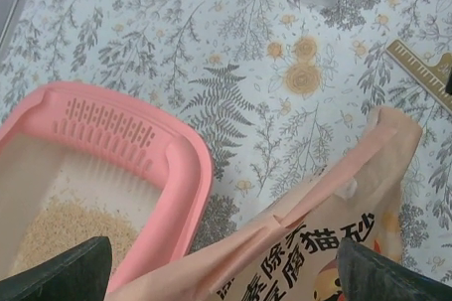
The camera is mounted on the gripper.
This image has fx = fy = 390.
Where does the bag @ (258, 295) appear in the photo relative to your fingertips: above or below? The bag @ (258, 295) appears below the fingertips in the photo.
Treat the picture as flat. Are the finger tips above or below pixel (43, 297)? In the picture, the finger tips are above pixel (43, 297).
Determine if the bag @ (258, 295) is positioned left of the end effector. No.
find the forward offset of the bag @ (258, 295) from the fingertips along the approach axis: 3.8cm in the pointing direction.
